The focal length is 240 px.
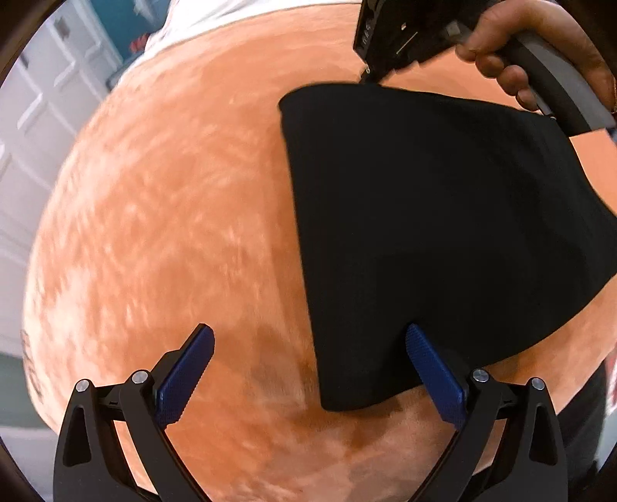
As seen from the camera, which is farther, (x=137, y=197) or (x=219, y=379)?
(x=137, y=197)

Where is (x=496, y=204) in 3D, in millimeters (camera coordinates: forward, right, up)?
(135, 140, 41)

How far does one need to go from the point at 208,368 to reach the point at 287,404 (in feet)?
0.190

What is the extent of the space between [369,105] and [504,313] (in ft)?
0.588

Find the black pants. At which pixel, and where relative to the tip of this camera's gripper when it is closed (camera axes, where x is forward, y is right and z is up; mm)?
(424, 216), offset (-1, 69, 61)

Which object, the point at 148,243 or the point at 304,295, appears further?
the point at 148,243

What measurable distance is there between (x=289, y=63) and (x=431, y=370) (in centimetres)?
40.1

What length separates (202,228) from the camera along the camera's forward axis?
182 mm

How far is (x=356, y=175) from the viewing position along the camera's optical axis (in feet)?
0.451

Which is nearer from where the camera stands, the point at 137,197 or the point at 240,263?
the point at 240,263

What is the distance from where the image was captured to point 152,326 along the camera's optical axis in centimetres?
15.4

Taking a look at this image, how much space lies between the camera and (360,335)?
11.7cm

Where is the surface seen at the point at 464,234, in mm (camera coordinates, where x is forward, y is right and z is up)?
(128, 98, 16)

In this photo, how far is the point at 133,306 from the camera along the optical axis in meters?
0.163

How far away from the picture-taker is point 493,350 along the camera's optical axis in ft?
0.361

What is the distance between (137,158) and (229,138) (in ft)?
0.504

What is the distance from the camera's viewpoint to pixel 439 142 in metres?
0.146

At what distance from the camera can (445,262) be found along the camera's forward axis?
0.123m
